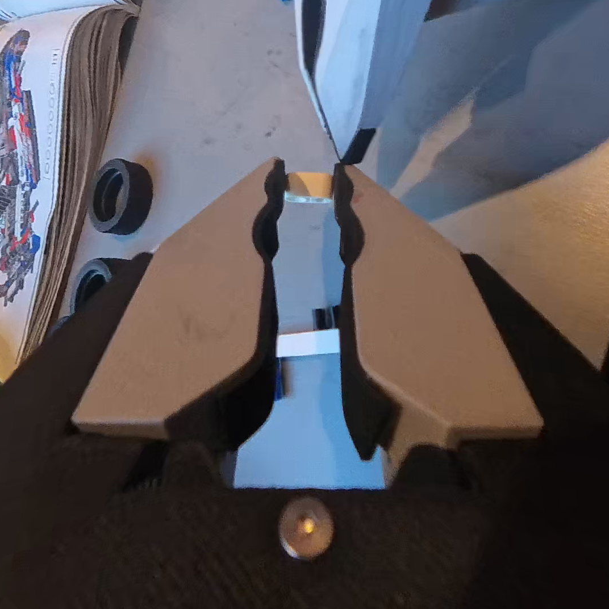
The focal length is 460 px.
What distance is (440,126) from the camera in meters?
0.148

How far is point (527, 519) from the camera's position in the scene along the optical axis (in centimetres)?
5.8

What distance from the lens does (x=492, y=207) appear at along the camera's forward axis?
139 mm

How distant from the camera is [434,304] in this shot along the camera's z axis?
0.084 meters

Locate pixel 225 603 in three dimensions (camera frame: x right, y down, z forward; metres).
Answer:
(-0.008, 0.027, 0.052)

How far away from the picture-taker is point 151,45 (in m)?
0.255

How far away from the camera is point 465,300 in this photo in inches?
3.35

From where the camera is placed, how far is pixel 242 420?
7.8cm

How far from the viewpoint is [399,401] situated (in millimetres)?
71

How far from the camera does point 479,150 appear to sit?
0.141m
